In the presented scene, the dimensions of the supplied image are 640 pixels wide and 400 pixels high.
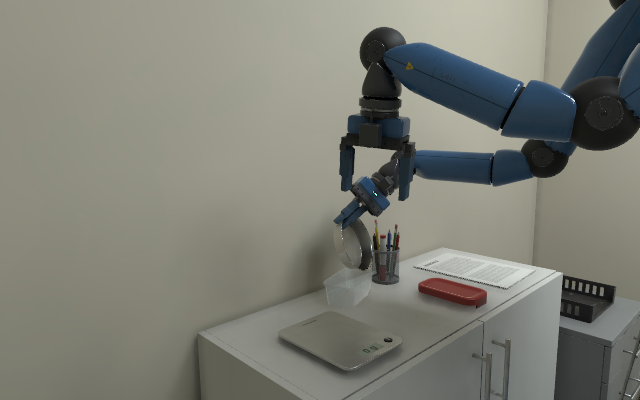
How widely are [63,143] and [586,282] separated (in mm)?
1760

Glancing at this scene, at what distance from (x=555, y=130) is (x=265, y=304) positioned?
0.786 metres

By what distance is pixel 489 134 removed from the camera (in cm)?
186.0

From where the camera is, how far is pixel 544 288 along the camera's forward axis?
1300 millimetres

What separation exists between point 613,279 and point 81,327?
213.7 centimetres

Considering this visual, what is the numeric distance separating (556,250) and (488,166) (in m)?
1.445

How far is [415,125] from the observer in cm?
150.4

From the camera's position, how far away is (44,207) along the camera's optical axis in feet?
2.586

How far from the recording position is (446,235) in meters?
1.713

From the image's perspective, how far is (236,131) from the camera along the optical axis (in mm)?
1036

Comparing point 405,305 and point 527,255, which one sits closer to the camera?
point 405,305

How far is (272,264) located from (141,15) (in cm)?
62.4

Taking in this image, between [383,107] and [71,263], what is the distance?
0.616 metres

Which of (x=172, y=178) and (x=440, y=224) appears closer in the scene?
(x=172, y=178)

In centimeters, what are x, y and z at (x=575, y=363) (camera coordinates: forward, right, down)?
(145.9, 81.4, 52.1)

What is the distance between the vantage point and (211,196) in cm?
101.0

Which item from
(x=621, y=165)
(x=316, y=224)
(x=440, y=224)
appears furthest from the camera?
(x=621, y=165)

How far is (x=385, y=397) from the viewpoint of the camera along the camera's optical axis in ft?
2.678

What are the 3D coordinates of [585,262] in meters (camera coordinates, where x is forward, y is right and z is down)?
(2.132, 1.236, 0.291)

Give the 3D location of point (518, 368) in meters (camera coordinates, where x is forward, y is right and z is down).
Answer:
(1.230, 0.533, 0.452)

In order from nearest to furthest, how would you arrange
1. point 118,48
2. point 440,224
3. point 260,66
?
point 118,48 < point 260,66 < point 440,224

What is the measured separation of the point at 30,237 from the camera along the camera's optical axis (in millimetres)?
778

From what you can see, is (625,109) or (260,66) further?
(260,66)
